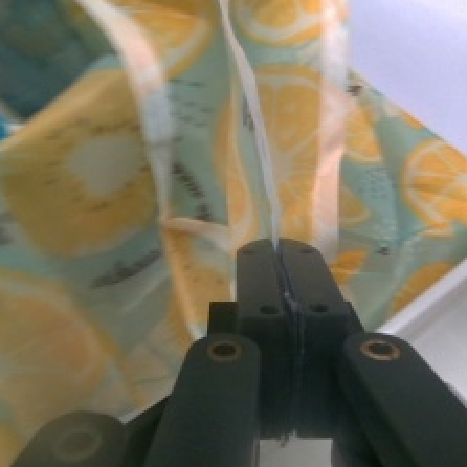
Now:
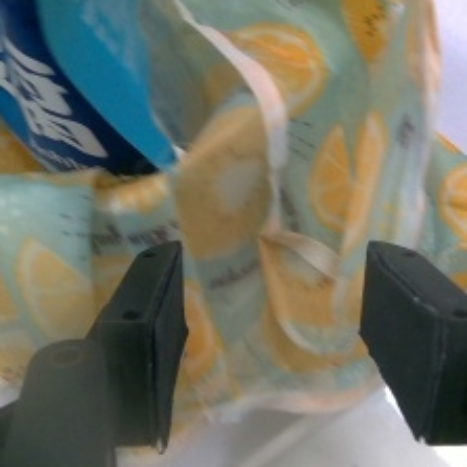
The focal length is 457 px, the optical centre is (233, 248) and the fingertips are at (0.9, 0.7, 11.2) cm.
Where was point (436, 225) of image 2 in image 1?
[399, 211]
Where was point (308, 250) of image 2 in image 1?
[219, 237]
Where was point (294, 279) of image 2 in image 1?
[203, 272]
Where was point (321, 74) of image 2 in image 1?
[207, 22]
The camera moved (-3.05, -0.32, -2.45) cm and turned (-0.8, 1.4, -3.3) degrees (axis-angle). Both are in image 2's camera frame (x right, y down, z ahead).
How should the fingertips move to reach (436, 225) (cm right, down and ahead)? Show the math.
Match in image 1: (399, 211)
Lens distortion: small
Corrected for the turn = (399, 211) rotated by (0.8, -1.4, 3.3) degrees = (389, 214)
Parallax in x = 389 - 436 = -47 px
Pixels from centre = 389 - 233 = 156 px
Depth = (focal length · move right - pixels from centre · move ahead) / parallax = (457 · (-3.05) - 156 · (-2.45)) / (-47) = (-1393.85 - (-382.2)) / (-47) = -1011.65 / (-47) = 21.5 cm
Right of the camera = (x - centre x) · depth / focal length = (436 - 233) · 21.5 / 457 = 9.6 cm
Down from the camera = (y - centre y) · depth / focal length = (225 - 248) · 21.5 / 457 = -1.1 cm
From the fingertips = (right, down, depth) - fingertips = (9.6, -1.1, 21.5) - (0.9, 0.7, 11.2) = (8.7, -1.8, 10.3) cm
If I closed now, would that point be between the fingertips? no
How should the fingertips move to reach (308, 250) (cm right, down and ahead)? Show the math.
Match in image 1: (219, 237)
Lens distortion: small
Corrected for the turn = (219, 237) rotated by (0.8, -1.4, 3.3) degrees = (209, 229)
Parallax in x = 209 - 308 = -99 px
Pixels from centre = 209 - 233 = -24 px
Depth = (focal length · move right - pixels from centre · move ahead) / parallax = (457 · (-3.05) - (-24) · (-2.45)) / (-99) = (-1393.85 - 58.8) / (-99) = -1452.65 / (-99) = 14.7 cm
Right of the camera = (x - centre x) · depth / focal length = (308 - 233) · 14.7 / 457 = 2.4 cm
Down from the camera = (y - centre y) · depth / focal length = (250 - 248) · 14.7 / 457 = 0.1 cm
From the fingertips = (right, down, depth) - fingertips = (2.4, 0.1, 14.7) - (0.9, 0.7, 11.2) = (1.5, -0.6, 3.5) cm
If I closed now, would that point be between the fingertips? no
